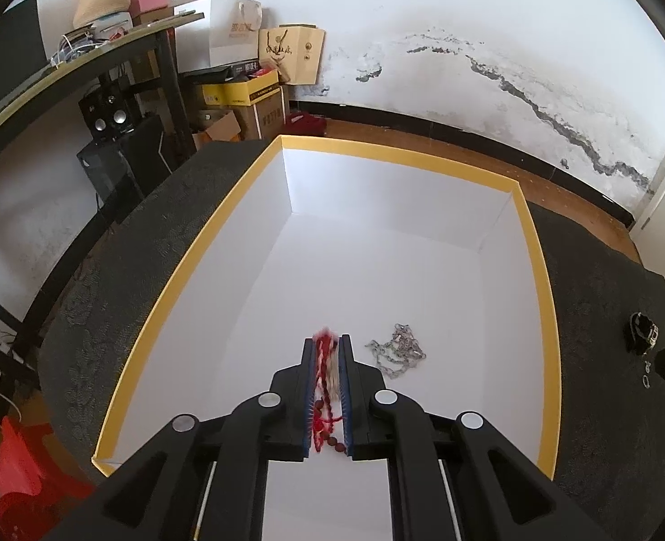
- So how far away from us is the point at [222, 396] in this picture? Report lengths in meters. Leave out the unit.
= 0.205
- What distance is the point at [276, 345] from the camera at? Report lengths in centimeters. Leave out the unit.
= 23.5
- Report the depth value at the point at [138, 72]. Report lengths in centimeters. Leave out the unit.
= 76.5
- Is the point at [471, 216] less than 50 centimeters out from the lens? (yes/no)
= yes
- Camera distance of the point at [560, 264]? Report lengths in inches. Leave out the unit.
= 11.6
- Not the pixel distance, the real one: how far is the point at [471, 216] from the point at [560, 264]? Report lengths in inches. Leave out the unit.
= 7.4
